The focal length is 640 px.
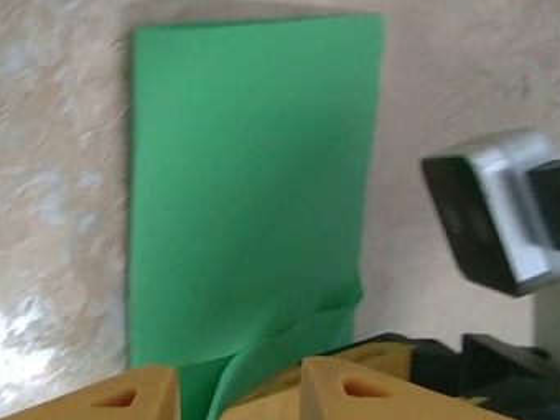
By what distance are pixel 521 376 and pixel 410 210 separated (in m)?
0.086

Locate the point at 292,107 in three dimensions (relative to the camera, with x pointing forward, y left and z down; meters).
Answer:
(0.186, -0.003, -0.030)

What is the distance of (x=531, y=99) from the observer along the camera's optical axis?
302mm

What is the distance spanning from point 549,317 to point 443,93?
92 millimetres

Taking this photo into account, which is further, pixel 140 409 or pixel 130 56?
pixel 130 56

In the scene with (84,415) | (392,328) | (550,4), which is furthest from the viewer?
(550,4)

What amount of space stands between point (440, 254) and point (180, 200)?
0.488 feet

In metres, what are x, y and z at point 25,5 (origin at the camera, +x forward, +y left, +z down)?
(0.121, 0.050, -0.040)

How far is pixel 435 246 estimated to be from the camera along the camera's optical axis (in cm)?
27.3

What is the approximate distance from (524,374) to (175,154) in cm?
10.9

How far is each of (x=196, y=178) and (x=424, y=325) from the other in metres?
0.156

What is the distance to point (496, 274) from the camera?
0.180m

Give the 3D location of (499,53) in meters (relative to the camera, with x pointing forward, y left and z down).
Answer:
(0.268, -0.091, -0.065)

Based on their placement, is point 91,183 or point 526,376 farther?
point 526,376

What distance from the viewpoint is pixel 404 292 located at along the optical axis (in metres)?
0.265

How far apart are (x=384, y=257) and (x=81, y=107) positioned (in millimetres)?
143

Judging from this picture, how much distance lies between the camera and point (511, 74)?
0.281m

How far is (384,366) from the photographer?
0.206 meters

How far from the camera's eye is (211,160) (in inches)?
6.65

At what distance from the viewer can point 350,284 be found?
0.234 meters

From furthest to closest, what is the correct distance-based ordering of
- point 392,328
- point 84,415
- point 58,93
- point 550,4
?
point 550,4 > point 392,328 > point 58,93 > point 84,415

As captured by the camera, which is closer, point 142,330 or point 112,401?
point 112,401

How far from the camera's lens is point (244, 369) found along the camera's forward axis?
204mm
